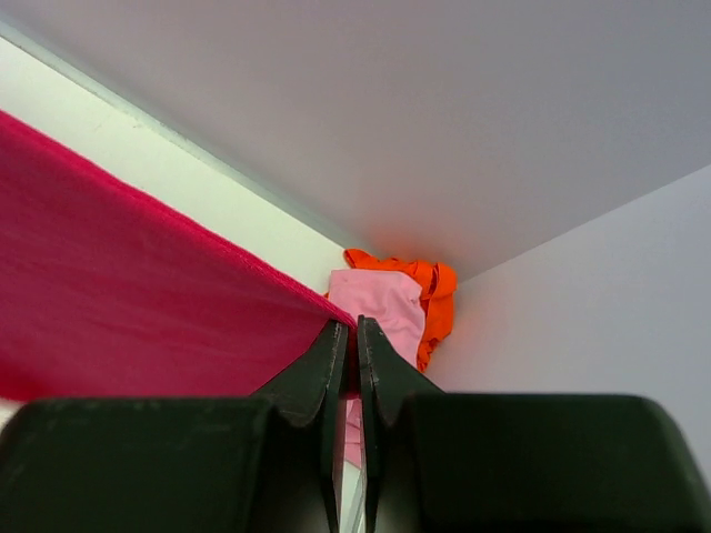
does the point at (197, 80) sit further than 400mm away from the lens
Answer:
Yes.
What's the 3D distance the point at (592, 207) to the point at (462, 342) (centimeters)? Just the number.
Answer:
26.7
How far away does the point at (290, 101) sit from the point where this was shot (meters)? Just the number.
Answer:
0.552
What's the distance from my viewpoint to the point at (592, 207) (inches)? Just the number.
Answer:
21.8
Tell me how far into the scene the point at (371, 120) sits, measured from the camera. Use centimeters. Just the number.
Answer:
54.0
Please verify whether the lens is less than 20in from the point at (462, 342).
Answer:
No.
